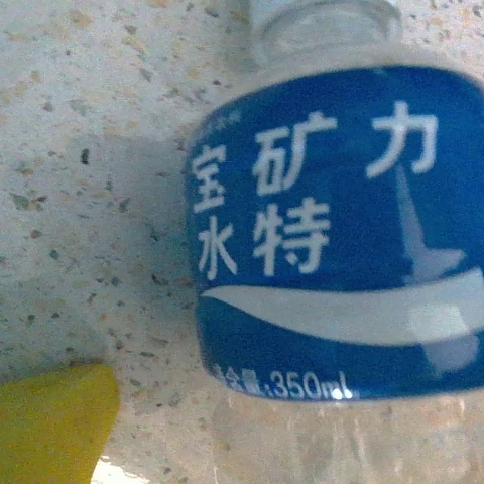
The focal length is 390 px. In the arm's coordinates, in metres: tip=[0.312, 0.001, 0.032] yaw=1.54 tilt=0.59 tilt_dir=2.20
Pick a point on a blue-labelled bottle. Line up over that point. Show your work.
Blue-labelled bottle: at (364, 232)
Going straight down, the gripper lands at: (303, 385)
Error right in the image ≈ -0.009 m (measured in the arm's xy plane; from this camera angle, the point appears right of the landing spot)
Error up in the image ≈ 0.040 m
Image right, in the arm's axes = (cos(yaw), sin(yaw)) = (cos(1.54), sin(1.54)) = (0.031, 1.000)
Image up, in the arm's axes = (-sin(yaw), cos(yaw)) = (-1.000, 0.031)
Move = error right × image right + error up × image up = -0.009 × (0.031, 1.000) + 0.040 × (-1.000, 0.031) = (-0.040, -0.008) m
New position = tip + move = (0.312, 0.001) + (-0.040, -0.008) = (0.272, -0.007) m
Distance to move = √((-0.040)² + (-0.008)²) = 0.041 m
Lined up before the move (within 0.02 m)? 0.041 ≥ 0.02, so no
